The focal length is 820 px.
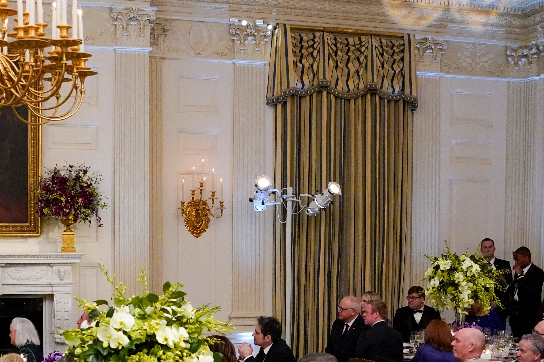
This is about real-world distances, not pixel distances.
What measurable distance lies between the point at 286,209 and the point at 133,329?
727cm

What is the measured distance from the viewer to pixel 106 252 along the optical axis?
9.33 metres

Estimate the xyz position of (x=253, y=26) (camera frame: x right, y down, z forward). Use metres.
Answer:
(-0.25, -1.91, 10.48)

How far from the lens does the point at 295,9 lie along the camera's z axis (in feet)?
35.2

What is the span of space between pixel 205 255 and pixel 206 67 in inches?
92.0

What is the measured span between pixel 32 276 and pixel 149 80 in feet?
8.84

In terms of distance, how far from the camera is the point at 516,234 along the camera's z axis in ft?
38.3

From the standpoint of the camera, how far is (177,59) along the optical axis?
10187 mm

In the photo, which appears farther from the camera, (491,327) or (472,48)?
(472,48)

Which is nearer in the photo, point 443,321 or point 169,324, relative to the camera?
point 169,324

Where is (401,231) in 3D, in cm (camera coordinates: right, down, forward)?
(171, 68, 1105)

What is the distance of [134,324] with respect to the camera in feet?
10.6

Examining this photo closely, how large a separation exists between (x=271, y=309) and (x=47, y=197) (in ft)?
10.5

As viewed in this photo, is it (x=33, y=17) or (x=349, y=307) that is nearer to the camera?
(x=33, y=17)

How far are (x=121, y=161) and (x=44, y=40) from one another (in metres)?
5.19

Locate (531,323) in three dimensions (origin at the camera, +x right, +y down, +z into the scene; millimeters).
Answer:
(3303, 1832, 10660)

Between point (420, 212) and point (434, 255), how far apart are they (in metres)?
0.61

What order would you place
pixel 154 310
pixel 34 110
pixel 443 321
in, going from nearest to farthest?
pixel 154 310 → pixel 34 110 → pixel 443 321

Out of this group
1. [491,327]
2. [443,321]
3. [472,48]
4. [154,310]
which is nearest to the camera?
[154,310]

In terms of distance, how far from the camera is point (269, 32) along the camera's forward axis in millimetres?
10563

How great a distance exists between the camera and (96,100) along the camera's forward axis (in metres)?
9.33

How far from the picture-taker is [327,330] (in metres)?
10.5

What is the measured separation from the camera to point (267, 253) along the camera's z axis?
10373 millimetres
